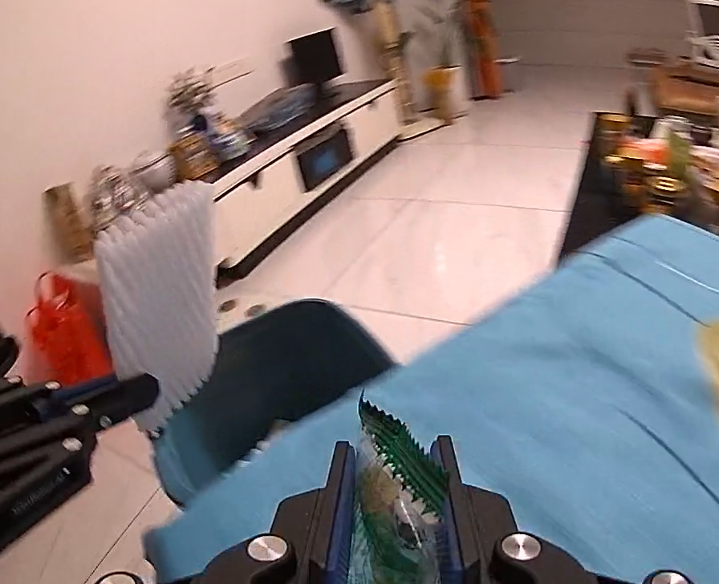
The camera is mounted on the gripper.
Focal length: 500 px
depth from camera for point x=392, y=557
Use m. Number only.
0.10

Along the viewing direction, how far away is point x=168, y=204, in m? Number only.
0.21

How far away does point x=235, y=209 sit from the point where this was shot, in m? Number only.
1.88

Depth comparison between point x=537, y=71 and point x=260, y=83: which is farther?
point x=537, y=71

What's the range from the camera to point x=304, y=576, in m? Number only.
0.07

Distance of point x=32, y=180 from camera < 4 metres? Write 1 for yes and 0 for no.
1

How far would I have to move to get from point x=304, y=576 to point x=392, y=557 in a straight line, in m? Number only.
0.03

